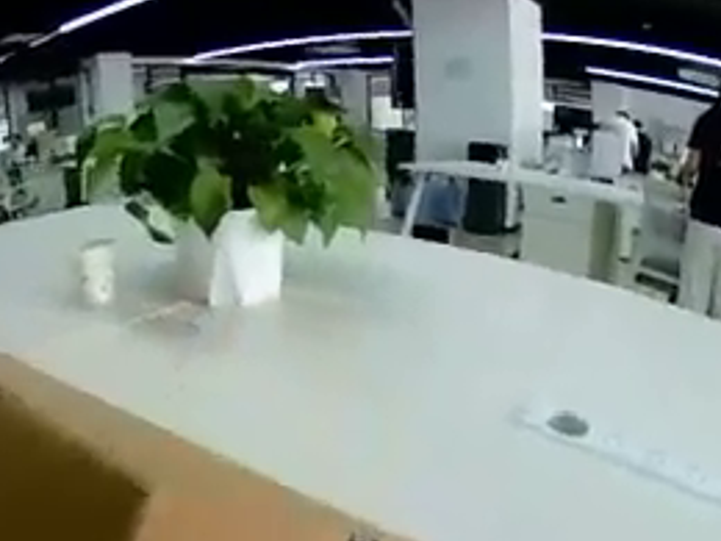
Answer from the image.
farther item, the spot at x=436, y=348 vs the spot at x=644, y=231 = spot at x=644, y=231
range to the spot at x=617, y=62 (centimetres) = 578
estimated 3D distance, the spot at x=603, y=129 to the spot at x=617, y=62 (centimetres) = 138
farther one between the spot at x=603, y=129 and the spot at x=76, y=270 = spot at x=603, y=129
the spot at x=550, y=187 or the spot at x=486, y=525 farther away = spot at x=550, y=187
